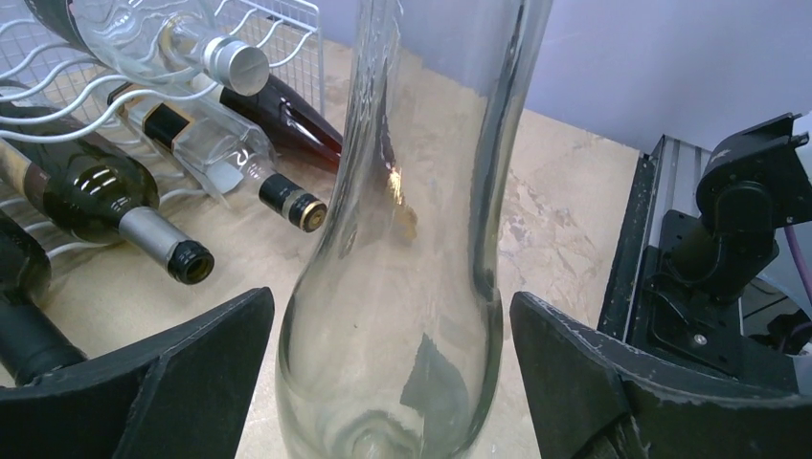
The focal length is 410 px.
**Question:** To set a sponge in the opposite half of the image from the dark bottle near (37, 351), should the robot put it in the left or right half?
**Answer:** right

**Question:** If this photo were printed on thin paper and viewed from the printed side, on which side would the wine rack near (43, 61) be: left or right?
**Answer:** left

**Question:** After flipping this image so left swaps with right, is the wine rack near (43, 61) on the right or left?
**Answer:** right

